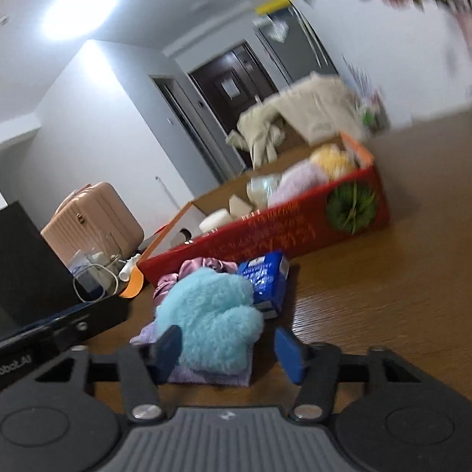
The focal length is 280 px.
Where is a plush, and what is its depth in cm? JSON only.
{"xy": [210, 305], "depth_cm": 20.2}
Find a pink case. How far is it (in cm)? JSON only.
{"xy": [93, 212], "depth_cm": 62.4}
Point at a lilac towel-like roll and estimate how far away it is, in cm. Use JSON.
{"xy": [181, 374], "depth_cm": 22.7}
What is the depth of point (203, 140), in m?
3.750
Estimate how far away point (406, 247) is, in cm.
21.5
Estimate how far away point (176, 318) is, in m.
0.199
